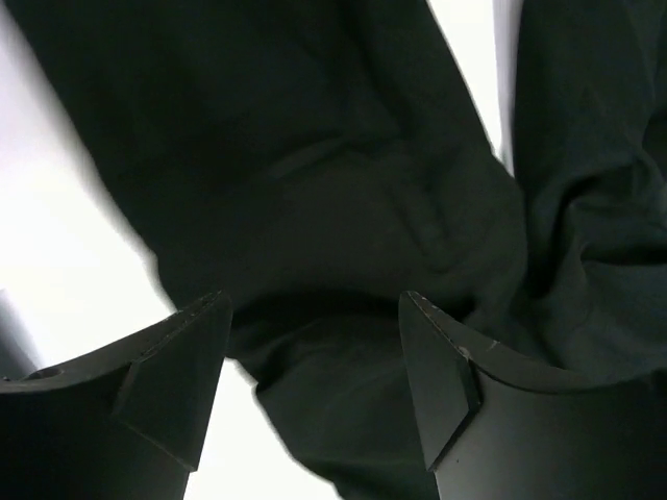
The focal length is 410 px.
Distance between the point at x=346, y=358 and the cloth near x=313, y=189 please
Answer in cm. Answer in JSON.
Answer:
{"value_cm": 10.2}
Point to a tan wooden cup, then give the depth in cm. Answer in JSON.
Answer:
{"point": null, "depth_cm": null}
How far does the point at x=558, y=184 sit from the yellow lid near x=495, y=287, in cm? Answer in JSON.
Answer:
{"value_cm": null}
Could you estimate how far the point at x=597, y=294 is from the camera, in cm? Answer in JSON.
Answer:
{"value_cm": 29.6}
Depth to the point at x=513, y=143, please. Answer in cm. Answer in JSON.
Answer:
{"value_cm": 25.6}
